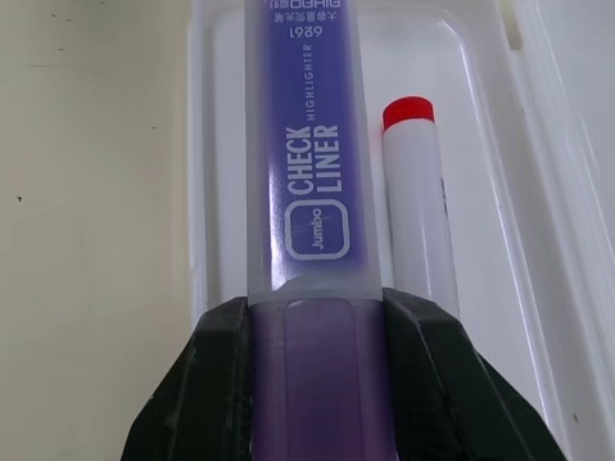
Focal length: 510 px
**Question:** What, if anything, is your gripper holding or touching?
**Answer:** The gripper's dark fingers are on either side of a purple highlighter and appear to be gripping it.

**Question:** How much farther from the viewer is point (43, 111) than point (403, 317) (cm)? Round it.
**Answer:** 5 cm

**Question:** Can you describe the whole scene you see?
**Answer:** A purple highlighter is between two dark gripper fingers, above a white tray-like container. A white marker with a red end lies inside the container. To the left is a plain, pale surface with a few small dark specks.

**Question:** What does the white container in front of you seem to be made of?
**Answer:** Smooth, hard plastic

